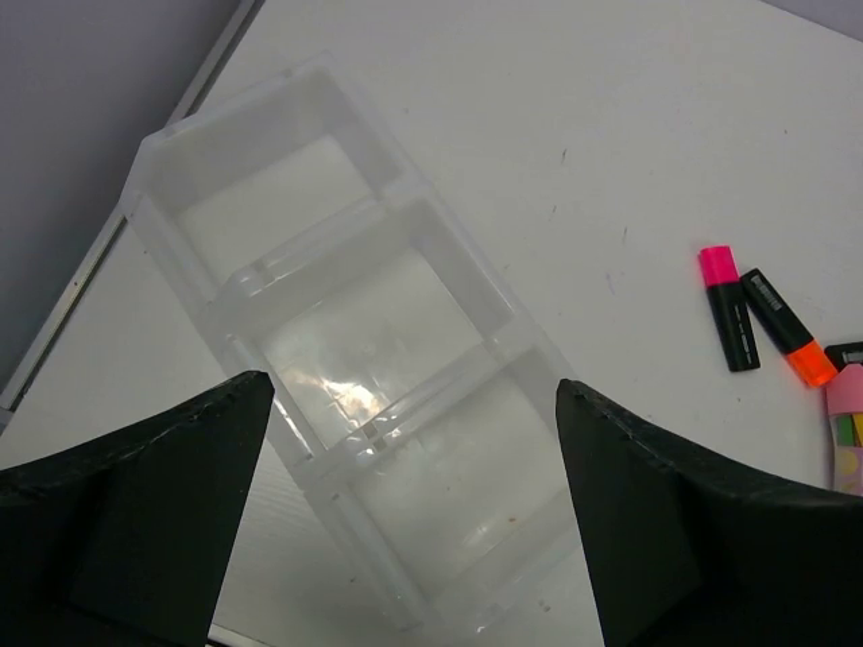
Compared with the jaws, is the pink-capped at pixel column 715, row 259 on the left or the right?
Answer: right
how far ahead of the gripper tips is the pink-capped at pixel column 715, row 259 along its axis
Answer: 9.4 inches
Please report the distance between the fingertips and the orange-capped marker at pixel column 796, row 343.
Answer: 15.9 inches
